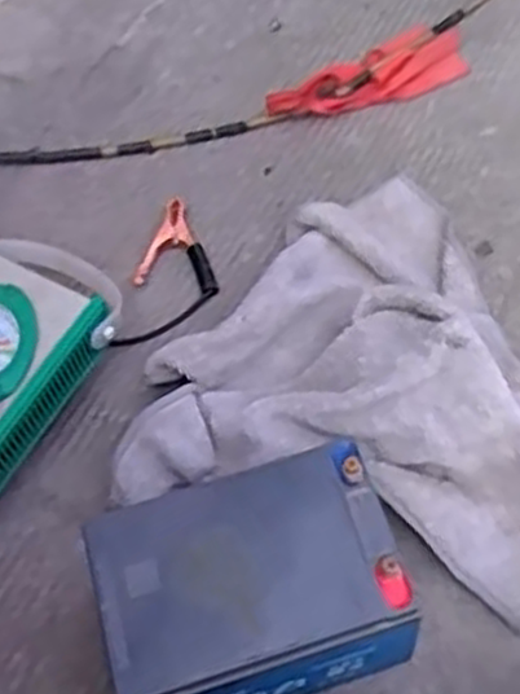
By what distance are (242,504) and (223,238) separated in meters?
0.262

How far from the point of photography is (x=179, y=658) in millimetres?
449

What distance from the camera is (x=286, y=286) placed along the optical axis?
60.3 cm

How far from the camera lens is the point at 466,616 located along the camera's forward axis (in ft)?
1.768

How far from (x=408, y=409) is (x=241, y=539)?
12.3 centimetres

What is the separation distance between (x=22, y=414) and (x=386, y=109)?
0.380 m

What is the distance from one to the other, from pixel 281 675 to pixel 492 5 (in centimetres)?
59.6

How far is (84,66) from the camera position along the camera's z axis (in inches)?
31.54

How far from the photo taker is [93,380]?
634mm

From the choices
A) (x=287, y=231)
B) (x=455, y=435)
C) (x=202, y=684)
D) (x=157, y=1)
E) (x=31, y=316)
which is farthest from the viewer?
(x=157, y=1)

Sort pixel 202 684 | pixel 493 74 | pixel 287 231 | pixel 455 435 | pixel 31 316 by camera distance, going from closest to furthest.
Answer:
pixel 202 684
pixel 455 435
pixel 31 316
pixel 287 231
pixel 493 74

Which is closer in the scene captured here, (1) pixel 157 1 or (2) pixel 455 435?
(2) pixel 455 435

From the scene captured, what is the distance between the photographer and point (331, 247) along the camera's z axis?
2.175 feet

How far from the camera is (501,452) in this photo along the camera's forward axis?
53.7 cm

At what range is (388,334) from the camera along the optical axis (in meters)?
0.546

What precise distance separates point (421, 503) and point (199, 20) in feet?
1.625

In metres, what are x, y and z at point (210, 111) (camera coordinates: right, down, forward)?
(-0.040, -0.189, 0.751)

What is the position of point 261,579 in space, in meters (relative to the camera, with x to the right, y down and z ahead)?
(0.001, 0.114, 0.465)

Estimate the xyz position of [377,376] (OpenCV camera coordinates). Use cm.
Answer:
(6.7, 1.6, 53.1)

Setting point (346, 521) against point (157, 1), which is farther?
point (157, 1)

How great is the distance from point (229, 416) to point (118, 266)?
181 mm

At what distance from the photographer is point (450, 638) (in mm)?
533
